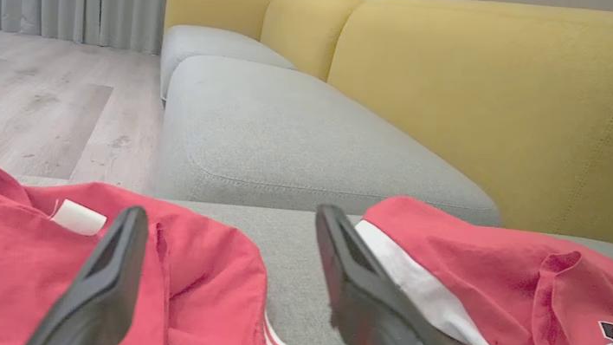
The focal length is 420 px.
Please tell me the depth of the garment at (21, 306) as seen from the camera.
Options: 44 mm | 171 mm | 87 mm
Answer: 171 mm
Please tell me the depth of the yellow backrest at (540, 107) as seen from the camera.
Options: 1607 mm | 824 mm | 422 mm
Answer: 824 mm
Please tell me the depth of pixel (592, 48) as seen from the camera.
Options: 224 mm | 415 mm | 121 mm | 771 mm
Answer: 771 mm
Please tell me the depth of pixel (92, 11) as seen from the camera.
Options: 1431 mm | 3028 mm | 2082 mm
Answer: 3028 mm
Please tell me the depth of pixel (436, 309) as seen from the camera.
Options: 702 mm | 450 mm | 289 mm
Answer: 289 mm
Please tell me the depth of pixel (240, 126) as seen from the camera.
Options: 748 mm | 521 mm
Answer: 748 mm
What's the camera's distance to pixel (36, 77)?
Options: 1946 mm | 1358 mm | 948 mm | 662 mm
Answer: 1946 mm
